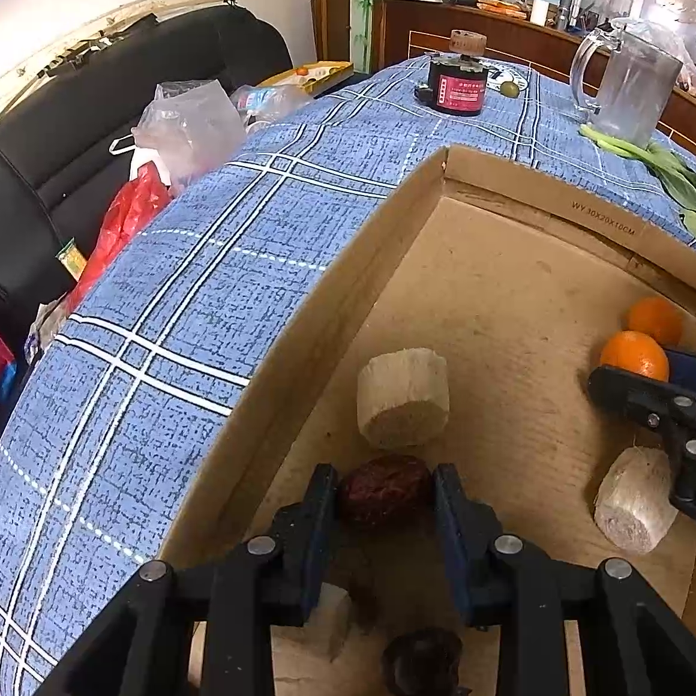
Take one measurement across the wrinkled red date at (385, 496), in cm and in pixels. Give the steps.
Actual span ~ 2.1 cm
Opposite edges: (378, 458), (391, 523)
Span in the image = sqrt((391 - 378)**2 + (523 - 458)**2) = 66 px
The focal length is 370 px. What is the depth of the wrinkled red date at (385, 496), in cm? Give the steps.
Depth = focal length * actual span / span in the image = 370 * 2.1 / 66 = 11.8 cm
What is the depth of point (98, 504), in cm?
11.2
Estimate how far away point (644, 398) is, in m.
0.109
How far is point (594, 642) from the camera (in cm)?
5.1
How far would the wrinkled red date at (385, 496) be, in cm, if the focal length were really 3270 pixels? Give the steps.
Depth = focal length * actual span / span in the image = 3270 * 2.1 / 66 = 104.0 cm
